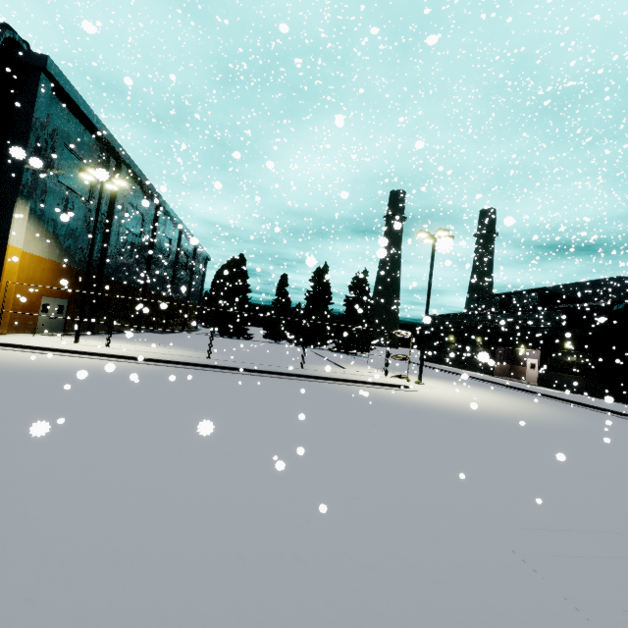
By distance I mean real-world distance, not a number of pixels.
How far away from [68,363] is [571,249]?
2184 centimetres

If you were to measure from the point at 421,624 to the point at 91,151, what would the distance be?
104 feet

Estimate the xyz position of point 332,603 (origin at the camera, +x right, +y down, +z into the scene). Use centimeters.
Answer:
(17, 276, 298)

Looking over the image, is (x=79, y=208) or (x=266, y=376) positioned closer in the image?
(x=266, y=376)

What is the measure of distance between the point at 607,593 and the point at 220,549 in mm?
4462

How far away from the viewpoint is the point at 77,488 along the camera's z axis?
171 inches

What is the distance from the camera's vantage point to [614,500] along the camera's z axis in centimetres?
620

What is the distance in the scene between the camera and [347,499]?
4.94m

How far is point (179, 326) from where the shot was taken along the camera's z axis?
2133 inches

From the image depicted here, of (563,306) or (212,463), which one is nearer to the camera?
(212,463)

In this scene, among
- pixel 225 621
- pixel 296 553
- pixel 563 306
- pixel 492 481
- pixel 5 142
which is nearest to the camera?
pixel 225 621

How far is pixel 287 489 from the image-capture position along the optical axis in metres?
5.04

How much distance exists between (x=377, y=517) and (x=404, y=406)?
8892 mm

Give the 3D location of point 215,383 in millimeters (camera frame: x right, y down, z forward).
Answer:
(-4056, 2845, 12914)

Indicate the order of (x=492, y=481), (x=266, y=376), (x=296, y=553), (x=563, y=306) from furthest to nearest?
(x=563, y=306)
(x=266, y=376)
(x=492, y=481)
(x=296, y=553)

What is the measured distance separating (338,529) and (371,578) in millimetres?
849

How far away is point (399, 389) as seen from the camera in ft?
56.8

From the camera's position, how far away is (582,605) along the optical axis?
3.37m

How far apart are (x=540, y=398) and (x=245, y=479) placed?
2352 cm

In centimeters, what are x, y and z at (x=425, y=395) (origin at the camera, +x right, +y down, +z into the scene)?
(585, 431, 1650)

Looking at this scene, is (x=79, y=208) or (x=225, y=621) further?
(x=79, y=208)

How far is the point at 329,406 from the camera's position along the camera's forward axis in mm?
11258

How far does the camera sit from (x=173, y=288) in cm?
4675
